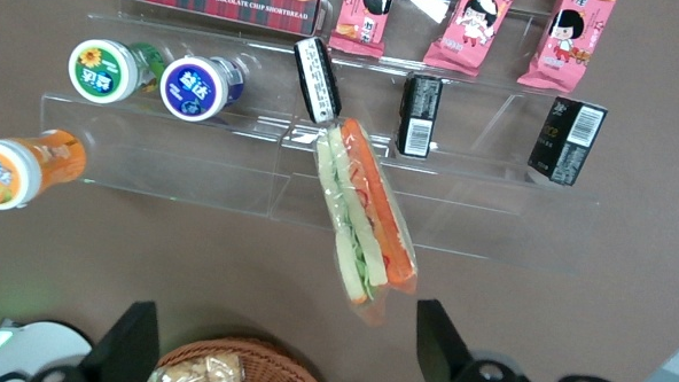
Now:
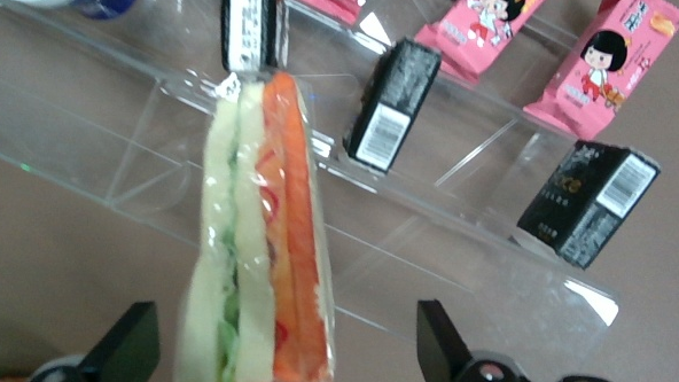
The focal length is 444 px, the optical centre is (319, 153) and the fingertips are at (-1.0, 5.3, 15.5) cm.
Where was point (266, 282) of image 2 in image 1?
[372, 237]
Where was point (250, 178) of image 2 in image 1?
[349, 186]
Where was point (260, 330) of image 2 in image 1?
[376, 260]
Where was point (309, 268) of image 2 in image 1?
[392, 225]
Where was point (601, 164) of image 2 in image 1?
[567, 115]
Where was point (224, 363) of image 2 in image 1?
[363, 279]
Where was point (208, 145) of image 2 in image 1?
[319, 172]
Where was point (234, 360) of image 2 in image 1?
[367, 276]
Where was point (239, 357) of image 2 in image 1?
[369, 274]
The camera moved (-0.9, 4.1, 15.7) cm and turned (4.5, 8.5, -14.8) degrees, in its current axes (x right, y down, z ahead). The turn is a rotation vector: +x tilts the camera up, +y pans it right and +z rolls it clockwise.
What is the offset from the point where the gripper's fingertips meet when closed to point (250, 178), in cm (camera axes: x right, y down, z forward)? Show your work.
Same point in image 1: (349, 186)
Lens distortion: small
Corrected for the turn = (349, 186) rotated by (-4.5, -8.5, 14.8) degrees = (270, 219)
Shift in y = 219 - 178 = 41 px
Pixels from centre = 219 - 153 = 66 px
Depth = (focal length * move down - pixels from centre * move ahead) / shift = (444 * 4.1 - 66 * 15.7) / 41 = (1820.4 - 1036.2) / 41 = 784.2 / 41 = 19.1 cm
Right of the camera = (x - centre x) * depth / focal length = (250 - 319) * 19.1 / 444 = -3.0 cm
Down from the camera = (y - centre y) * depth / focal length = (178 - 153) * 19.1 / 444 = 1.1 cm
From the fingertips = (right, down, depth) - fingertips = (-3.0, 1.1, 19.1) - (-1.0, 5.3, 15.5) = (-2.0, -4.2, 3.6) cm
Would closing now pinch that exact spot? no
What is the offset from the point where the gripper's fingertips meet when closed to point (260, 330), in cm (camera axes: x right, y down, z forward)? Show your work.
Same point in image 1: (376, 260)
Lens distortion: small
Corrected for the turn = (376, 260) rotated by (-4.5, -8.5, 14.8) degrees = (277, 300)
Shift in y = 300 - 330 = -30 px
Pixels from centre = 300 - 153 = 147 px
Depth = (focal length * move down - pixels from centre * move ahead) / shift = (444 * 4.1 - 147 * 15.7) / (-30) = (1820.4 - 2307.9) / (-30) = -487.5 / (-30) = 16.2 cm
Right of the camera = (x - centre x) * depth / focal length = (260 - 319) * 16.2 / 444 = -2.2 cm
Down from the camera = (y - centre y) * depth / focal length = (330 - 153) * 16.2 / 444 = 6.5 cm
From the fingertips = (right, down, depth) - fingertips = (-2.2, 6.5, 16.2) - (-1.0, 5.3, 15.5) = (-1.2, 1.2, 0.7) cm
Would closing now pinch that exact spot? maybe
